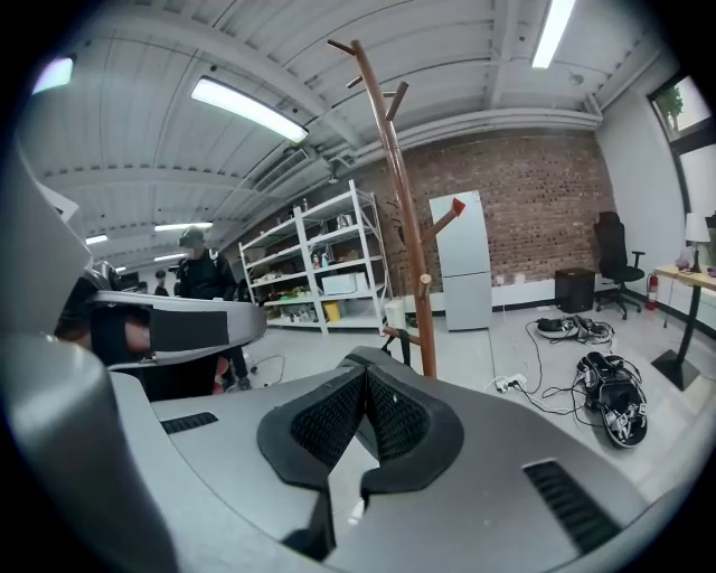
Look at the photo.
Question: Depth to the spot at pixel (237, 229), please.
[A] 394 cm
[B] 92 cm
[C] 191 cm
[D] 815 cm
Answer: A

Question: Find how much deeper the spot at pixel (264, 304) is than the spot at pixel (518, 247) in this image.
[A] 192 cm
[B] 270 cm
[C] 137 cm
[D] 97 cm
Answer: C

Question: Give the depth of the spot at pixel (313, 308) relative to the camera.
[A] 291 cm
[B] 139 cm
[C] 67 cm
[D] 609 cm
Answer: A

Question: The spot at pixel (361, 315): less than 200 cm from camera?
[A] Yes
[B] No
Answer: B

